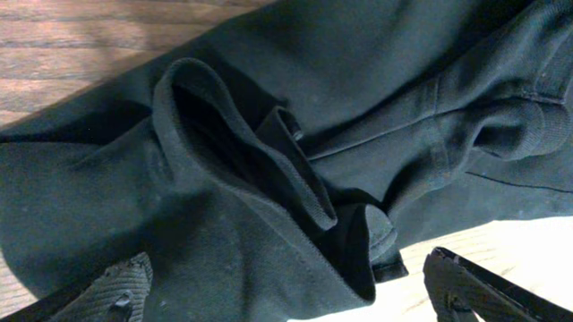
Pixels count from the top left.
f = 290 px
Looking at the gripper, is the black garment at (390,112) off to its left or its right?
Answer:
Looks like right.
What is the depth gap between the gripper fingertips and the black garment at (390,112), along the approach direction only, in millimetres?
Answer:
About 88 mm, forward only.
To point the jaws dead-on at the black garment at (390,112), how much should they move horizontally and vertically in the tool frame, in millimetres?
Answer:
Go 58 mm right and 25 mm up.
